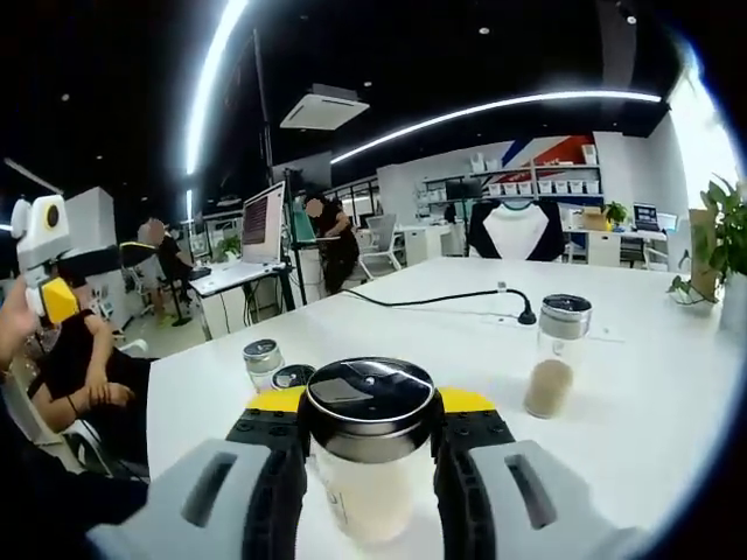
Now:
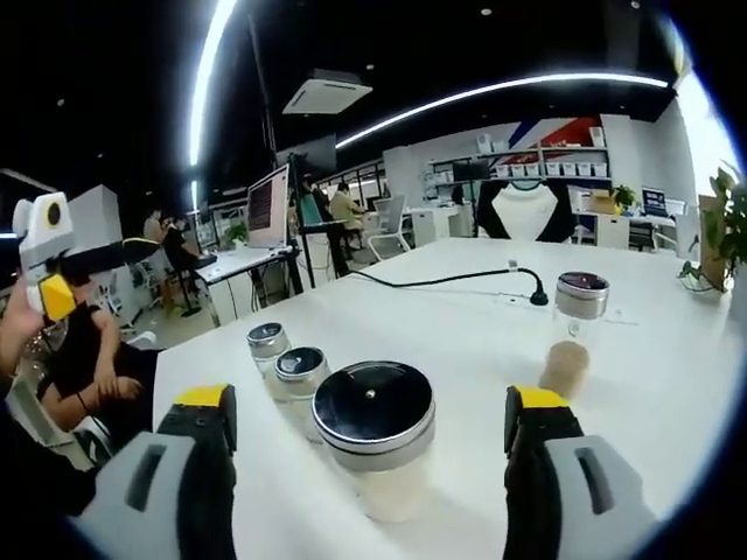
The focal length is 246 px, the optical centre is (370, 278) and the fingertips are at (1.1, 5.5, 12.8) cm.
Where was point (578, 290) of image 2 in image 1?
[561, 312]
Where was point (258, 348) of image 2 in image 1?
[253, 363]
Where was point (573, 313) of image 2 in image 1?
[556, 334]
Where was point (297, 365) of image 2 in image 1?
[291, 381]
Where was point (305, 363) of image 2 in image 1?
[298, 379]
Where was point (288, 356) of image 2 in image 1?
[283, 372]
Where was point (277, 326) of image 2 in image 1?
[271, 342]
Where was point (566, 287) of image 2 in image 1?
[550, 310]
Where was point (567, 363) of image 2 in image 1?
[551, 381]
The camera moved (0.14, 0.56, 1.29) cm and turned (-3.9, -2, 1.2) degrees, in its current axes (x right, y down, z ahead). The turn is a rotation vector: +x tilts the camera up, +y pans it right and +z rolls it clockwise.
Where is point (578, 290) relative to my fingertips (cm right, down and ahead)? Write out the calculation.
In image 1: (561, 312)
Lens distortion: too large to triangulate
Depth by eye ≈ 14.6 cm
Right of the camera ≈ 16.9 cm
Down from the camera ≈ 0.9 cm
From the fingertips = (right, down, depth) − fingertips = (16.9, 0.9, 14.6) − (1.1, 5.5, 12.8) = (15.8, -4.6, 1.8) cm
Would closing now pinch that exact spot? no
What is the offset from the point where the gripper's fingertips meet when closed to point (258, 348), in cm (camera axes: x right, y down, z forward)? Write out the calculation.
In image 1: (253, 363)
Lens distortion: too large to triangulate
Depth by eye ≈ 23.1 cm
Right of the camera ≈ -11.7 cm
Down from the camera ≈ 7.3 cm
From the fingertips = (right, down, depth) − fingertips = (-11.7, 7.3, 23.1) − (1.1, 5.5, 12.8) = (-12.8, 1.8, 10.3) cm
Would closing now pinch that exact spot? no
